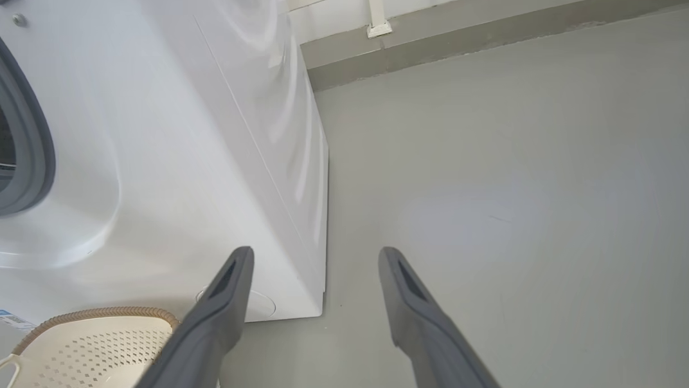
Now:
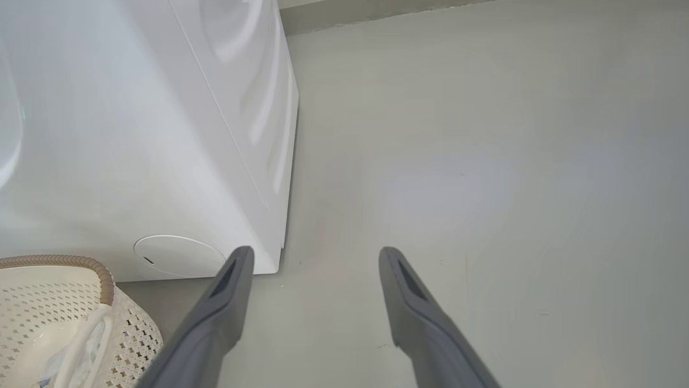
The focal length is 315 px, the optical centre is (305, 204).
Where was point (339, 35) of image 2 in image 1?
[361, 87]
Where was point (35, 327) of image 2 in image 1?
[103, 371]
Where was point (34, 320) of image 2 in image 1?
[103, 364]
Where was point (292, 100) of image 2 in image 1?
[323, 154]
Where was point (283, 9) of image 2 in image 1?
[310, 70]
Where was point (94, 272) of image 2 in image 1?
[164, 321]
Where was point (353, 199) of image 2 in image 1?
[386, 244]
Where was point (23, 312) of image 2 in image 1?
[94, 357]
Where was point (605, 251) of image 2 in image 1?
[636, 286]
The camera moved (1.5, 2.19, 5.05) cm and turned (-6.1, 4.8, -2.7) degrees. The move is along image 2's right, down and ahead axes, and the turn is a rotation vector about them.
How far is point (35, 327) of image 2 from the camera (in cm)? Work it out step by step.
Match in image 1: (103, 371)
Lens distortion: too large to triangulate
Depth ≈ 45.6 cm
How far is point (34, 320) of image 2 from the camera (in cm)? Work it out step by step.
Match in image 1: (103, 364)
Lens distortion: too large to triangulate
Depth ≈ 45.0 cm
